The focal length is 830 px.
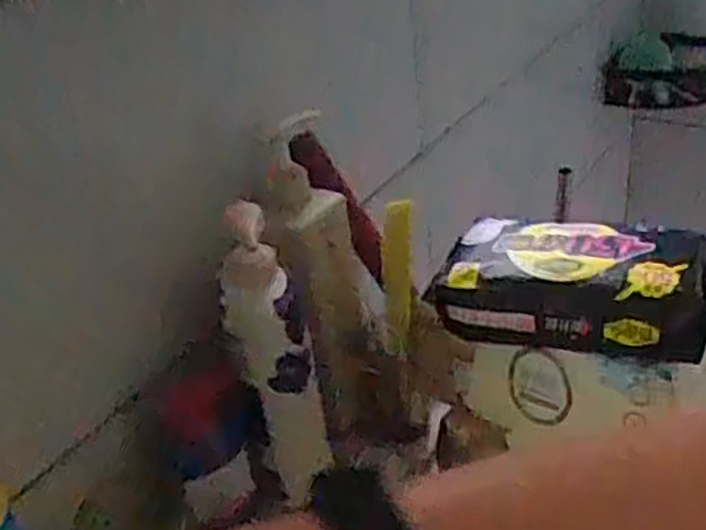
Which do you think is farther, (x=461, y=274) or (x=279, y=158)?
(x=279, y=158)

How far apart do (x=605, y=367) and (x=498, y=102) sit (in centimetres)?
46.7

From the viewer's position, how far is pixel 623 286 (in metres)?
0.506

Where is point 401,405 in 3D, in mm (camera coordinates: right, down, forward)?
(42, 121, 716)

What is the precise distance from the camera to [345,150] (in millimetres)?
1048

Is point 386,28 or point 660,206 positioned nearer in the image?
point 386,28

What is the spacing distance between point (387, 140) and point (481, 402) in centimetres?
47.1

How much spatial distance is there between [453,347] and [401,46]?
0.394 m

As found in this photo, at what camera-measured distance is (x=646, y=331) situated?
0.505 meters

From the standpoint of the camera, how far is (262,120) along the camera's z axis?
0.628 meters

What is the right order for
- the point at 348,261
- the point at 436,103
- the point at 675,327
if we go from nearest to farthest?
1. the point at 675,327
2. the point at 348,261
3. the point at 436,103

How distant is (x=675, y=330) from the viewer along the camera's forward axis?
500mm

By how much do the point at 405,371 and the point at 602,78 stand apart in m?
0.377

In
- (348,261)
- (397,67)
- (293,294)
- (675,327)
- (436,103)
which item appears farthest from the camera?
(436,103)

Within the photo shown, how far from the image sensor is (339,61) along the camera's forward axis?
942 millimetres

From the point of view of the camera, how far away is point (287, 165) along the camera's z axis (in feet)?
2.137

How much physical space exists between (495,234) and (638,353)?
0.128 m

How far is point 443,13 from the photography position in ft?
2.686

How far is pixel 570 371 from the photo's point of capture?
55.4 cm

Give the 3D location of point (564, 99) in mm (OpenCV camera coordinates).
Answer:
(236, -185, 916)

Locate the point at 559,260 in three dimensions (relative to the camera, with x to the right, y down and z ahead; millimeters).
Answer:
(134, -3, 532)

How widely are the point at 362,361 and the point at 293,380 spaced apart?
0.092m

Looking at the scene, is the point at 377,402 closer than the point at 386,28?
Yes
